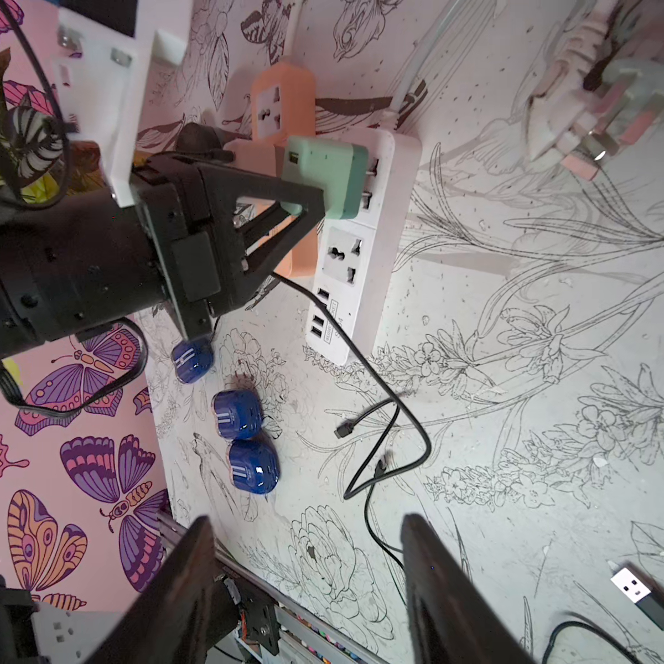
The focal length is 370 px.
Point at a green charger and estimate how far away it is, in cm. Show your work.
Position in the image: (328, 164)
Edges: (281, 170), (364, 185)
Apparent size = sqrt((364 - 281)^2 + (185 - 170)^2) = 84 px
True size: about 5.0 cm
Distance = focal length * true size / apparent size = 370 * 5.0 / 84 = 22.0 cm
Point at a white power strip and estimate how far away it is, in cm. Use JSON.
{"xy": [357, 243], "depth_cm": 26.2}
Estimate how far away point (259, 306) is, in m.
0.411
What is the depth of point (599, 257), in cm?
18.9
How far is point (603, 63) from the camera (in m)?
0.172
